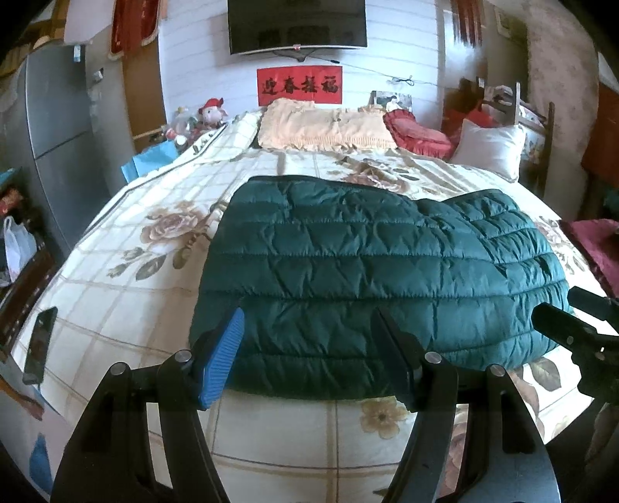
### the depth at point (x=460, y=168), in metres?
About 0.710 metres.

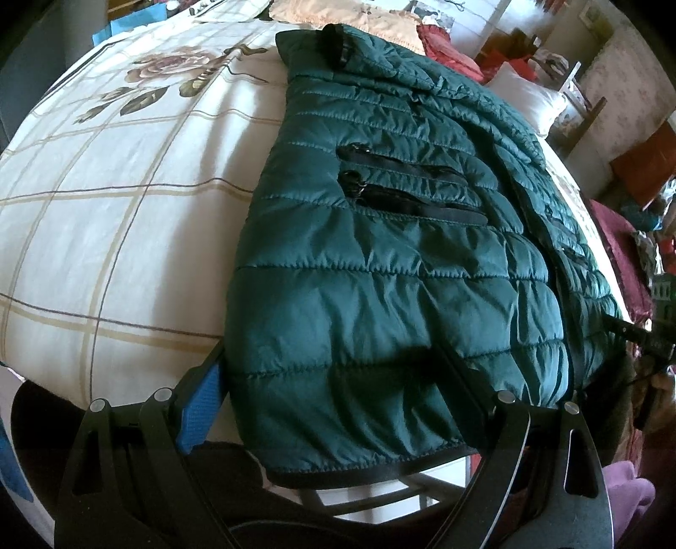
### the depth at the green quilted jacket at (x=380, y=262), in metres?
About 0.121 metres.

